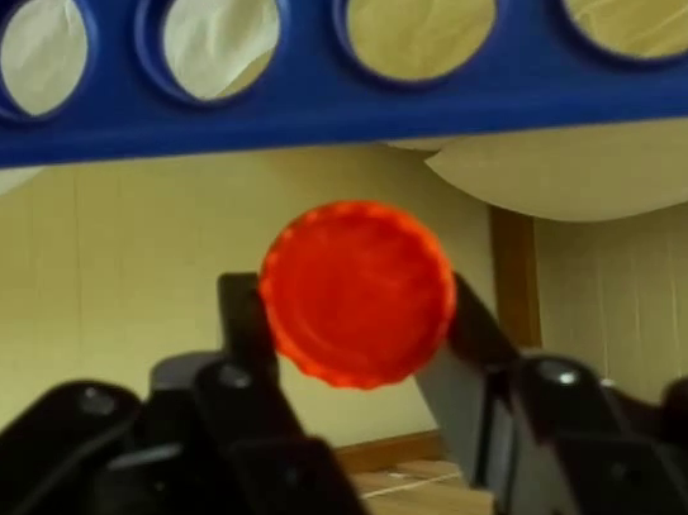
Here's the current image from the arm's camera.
> Tell me how far into the scene the chip @ [359, 297] sits, measured from the camera. I need it in metres. Answer in JSON.
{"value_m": 0.152}
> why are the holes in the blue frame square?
They aren't square, the holes in the blue frame are round.
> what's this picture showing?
A black robot gripper holds a red disc with a ridged edge below a blue frame with round holes, with a pale wall behind.
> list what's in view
red disc, black gripper, blue frame with round holes, pale wall, brown trim
> camera to pixel [8, 505] distance pls
I need it in metres. Answer in JSON.
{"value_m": 0.096}
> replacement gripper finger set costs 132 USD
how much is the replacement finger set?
The replacement gripper finger set costs 132 USD.
